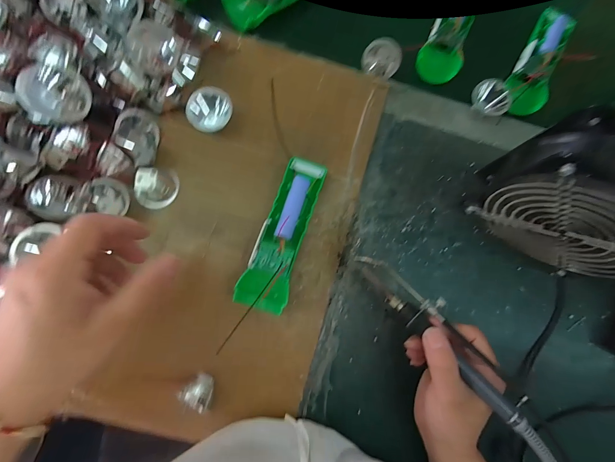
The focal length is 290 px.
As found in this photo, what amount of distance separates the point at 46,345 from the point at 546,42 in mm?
516

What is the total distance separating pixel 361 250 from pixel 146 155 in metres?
0.242

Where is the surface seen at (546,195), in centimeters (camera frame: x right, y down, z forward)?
(19.0, -2.8, 22.6)

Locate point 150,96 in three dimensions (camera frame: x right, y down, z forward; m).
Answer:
(-0.161, -0.138, 0.308)

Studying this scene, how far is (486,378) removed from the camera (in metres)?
0.232

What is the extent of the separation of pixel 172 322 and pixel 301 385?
0.470 ft

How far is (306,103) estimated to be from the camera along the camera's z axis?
0.336 m

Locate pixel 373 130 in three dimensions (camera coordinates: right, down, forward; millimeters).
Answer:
(76, -115, 335)

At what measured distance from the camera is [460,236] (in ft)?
1.076

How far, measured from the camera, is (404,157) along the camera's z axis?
0.336m

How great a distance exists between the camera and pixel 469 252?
0.325 metres

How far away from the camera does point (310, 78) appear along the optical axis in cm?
33.8

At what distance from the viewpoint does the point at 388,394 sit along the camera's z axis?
299 mm

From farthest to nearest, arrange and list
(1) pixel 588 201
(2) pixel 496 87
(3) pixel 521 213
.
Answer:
(2) pixel 496 87 > (3) pixel 521 213 > (1) pixel 588 201

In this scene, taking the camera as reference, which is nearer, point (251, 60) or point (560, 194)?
point (560, 194)

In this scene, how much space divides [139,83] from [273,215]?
0.181 m

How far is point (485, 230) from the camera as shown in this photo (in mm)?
321

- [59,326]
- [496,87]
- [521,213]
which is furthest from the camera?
[496,87]

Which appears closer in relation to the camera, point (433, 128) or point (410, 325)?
point (410, 325)

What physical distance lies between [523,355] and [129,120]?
1.563ft

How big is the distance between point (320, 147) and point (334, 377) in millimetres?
251

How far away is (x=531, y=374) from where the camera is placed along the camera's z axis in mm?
304

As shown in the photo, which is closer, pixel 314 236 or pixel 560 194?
pixel 560 194
